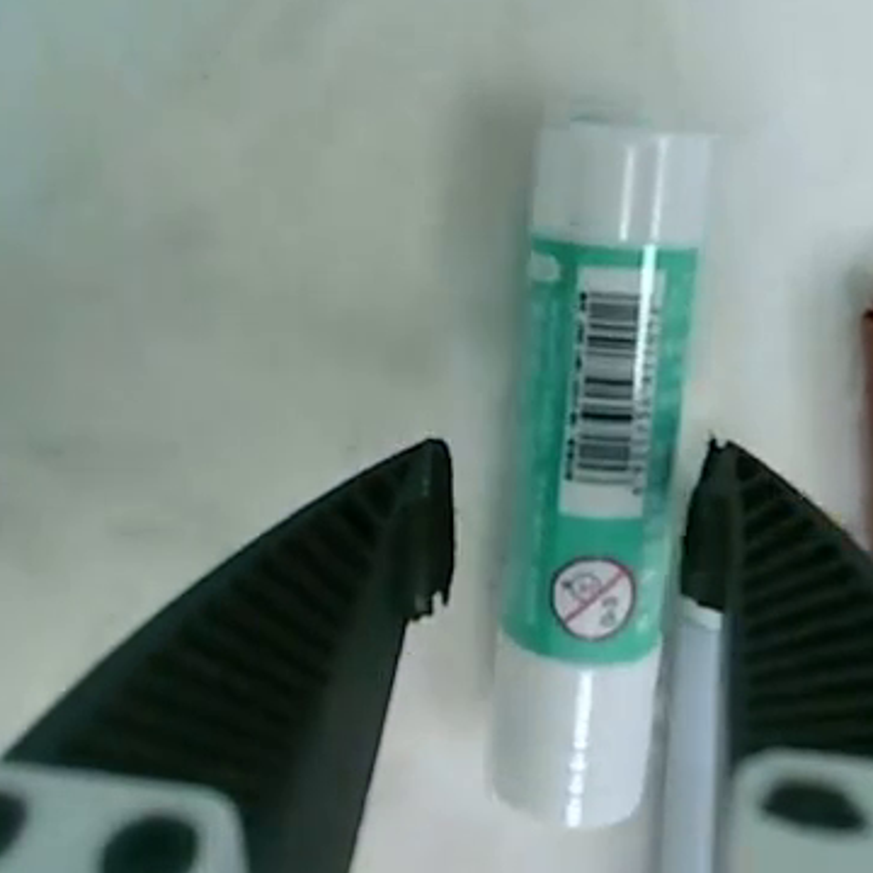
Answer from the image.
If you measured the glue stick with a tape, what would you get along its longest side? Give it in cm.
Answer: 9.2
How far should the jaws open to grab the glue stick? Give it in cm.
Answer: 2.1
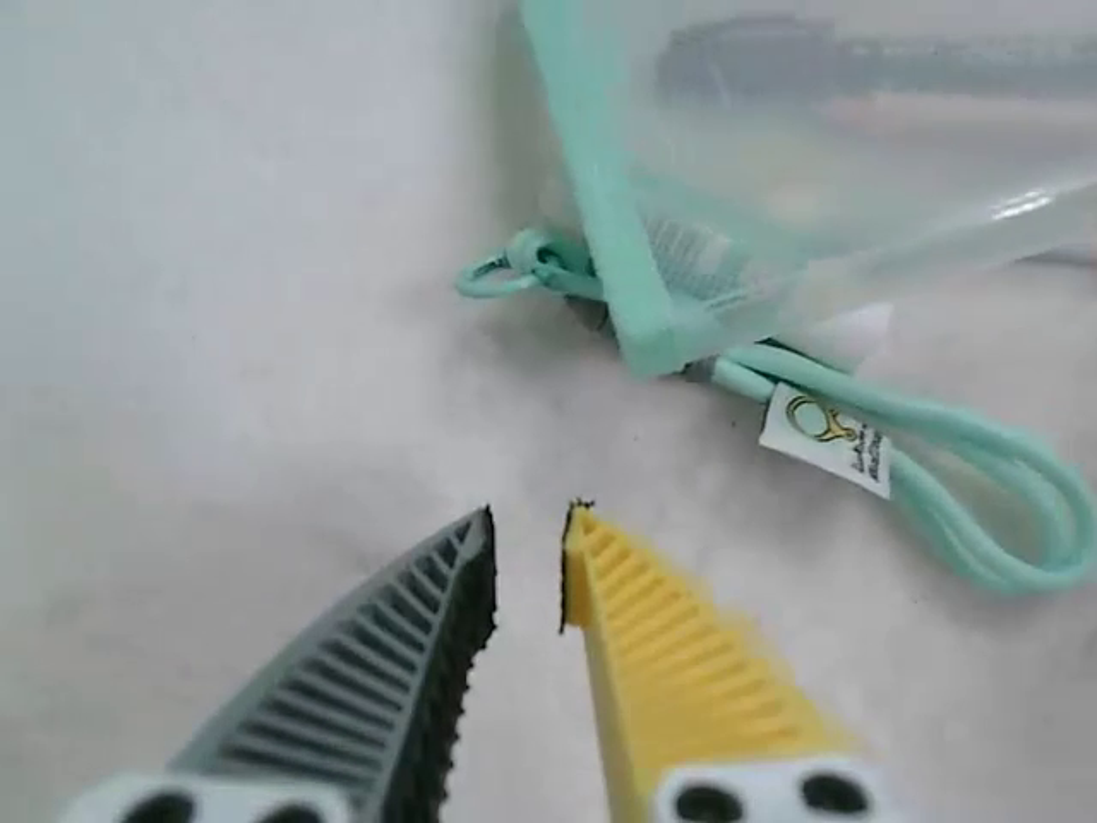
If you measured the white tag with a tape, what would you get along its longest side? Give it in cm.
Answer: 3.1
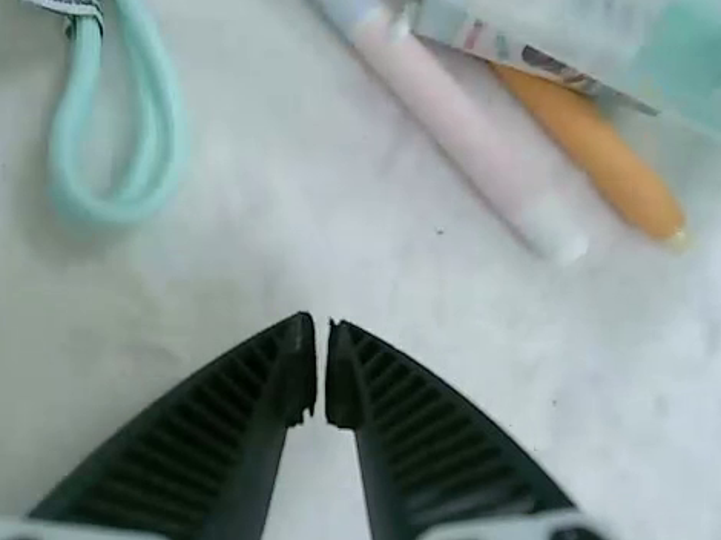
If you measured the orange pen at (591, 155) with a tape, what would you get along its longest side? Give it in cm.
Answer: 5.3
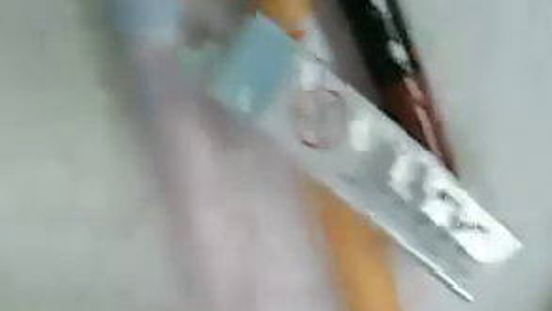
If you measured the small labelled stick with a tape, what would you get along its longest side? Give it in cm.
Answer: 6.2
